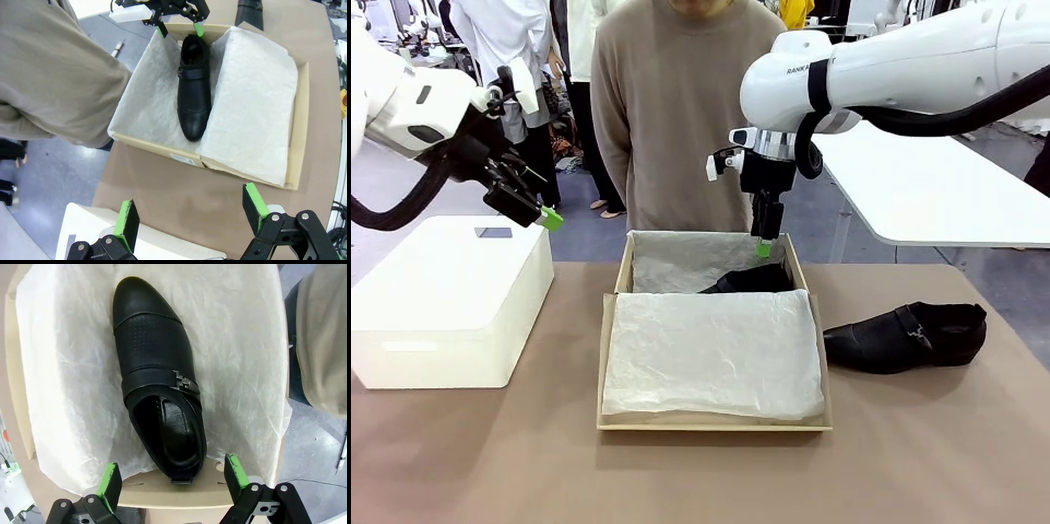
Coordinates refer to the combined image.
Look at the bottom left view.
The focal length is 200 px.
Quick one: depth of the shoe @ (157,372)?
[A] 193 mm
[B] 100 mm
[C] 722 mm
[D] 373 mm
A
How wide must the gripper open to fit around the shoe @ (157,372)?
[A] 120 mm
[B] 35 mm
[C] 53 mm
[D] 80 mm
D
